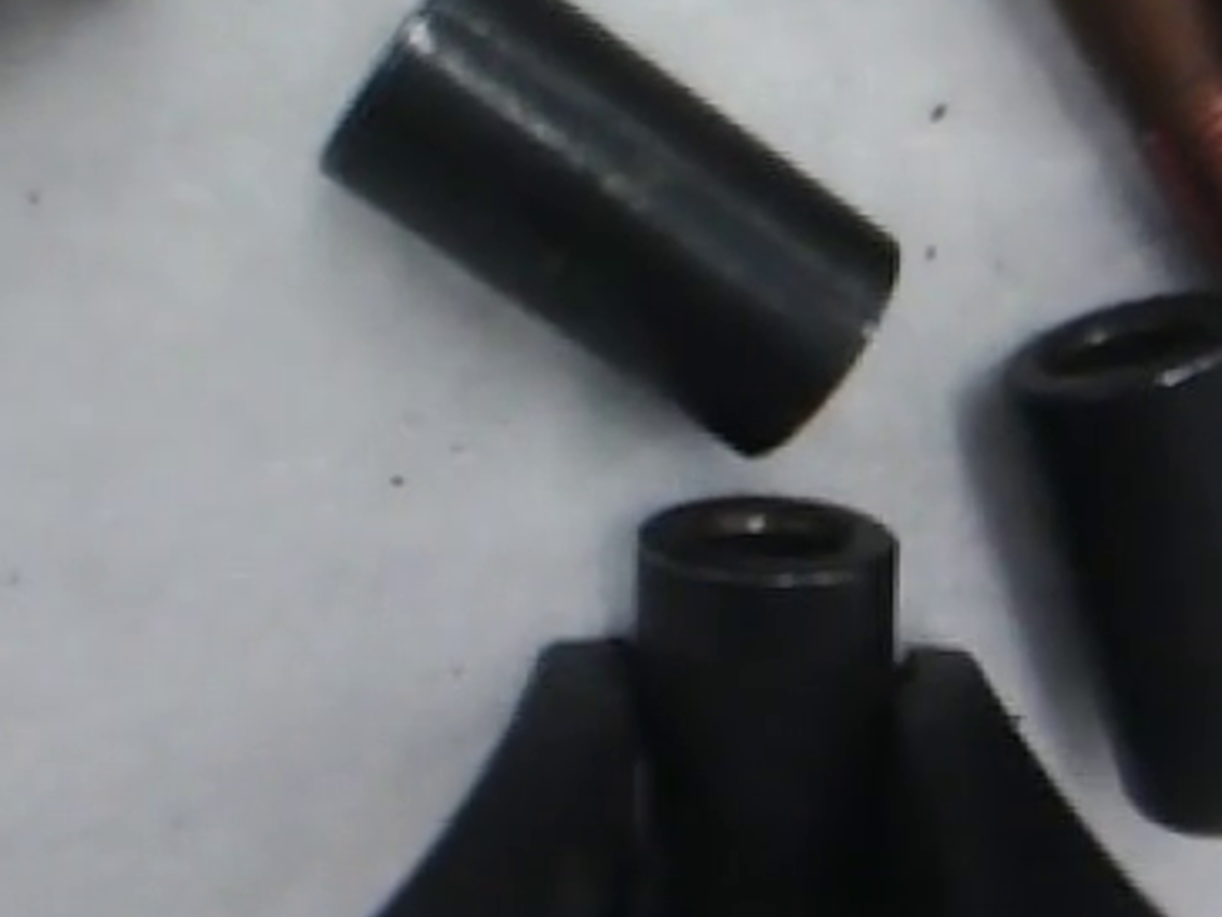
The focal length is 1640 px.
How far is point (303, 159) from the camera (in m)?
0.110
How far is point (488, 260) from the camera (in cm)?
10.1
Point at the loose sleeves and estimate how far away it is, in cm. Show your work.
Location: (609, 193)
Endpoints: (387, 45), (858, 362)
Span in pixels = √((858 - 387)² + (362 - 45)²) = 568 px
Real span ≈ 3.5 cm
Depth = focal length · real span / span in pixels = 1640 · 3.5 / 568 = 10.1 cm
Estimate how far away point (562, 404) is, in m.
0.117
